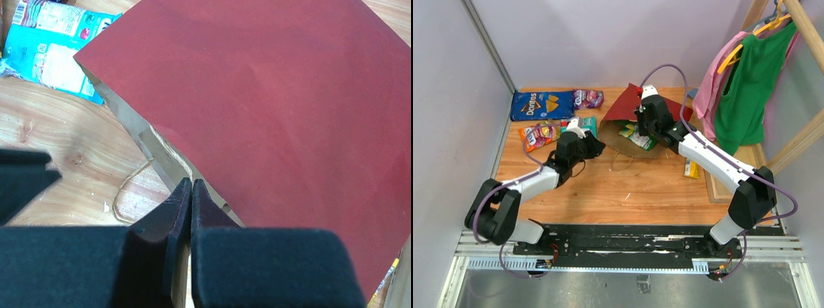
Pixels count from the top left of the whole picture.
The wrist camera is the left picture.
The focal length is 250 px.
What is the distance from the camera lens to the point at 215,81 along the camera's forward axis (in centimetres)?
19.1

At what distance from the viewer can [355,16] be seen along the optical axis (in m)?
0.228

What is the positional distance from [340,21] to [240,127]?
14.9 cm

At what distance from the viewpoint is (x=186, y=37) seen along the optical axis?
20.5cm

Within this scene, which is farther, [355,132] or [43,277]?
[355,132]

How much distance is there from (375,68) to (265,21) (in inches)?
4.03

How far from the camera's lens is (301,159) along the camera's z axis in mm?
177

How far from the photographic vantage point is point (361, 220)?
0.597ft

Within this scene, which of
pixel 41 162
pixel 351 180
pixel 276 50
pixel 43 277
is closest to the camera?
pixel 43 277

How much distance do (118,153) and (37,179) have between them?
0.474 feet

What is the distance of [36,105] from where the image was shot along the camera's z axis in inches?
14.65

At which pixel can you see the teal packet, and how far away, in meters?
(48, 54), 0.352 meters

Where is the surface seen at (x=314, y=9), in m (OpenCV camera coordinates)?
(0.101, -0.130, 0.225)

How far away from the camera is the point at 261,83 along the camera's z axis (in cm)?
19.2

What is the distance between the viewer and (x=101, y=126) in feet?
1.200

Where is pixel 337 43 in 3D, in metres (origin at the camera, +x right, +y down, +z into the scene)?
(0.117, -0.095, 0.215)

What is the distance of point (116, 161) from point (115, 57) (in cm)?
19.3

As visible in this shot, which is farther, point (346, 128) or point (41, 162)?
point (41, 162)
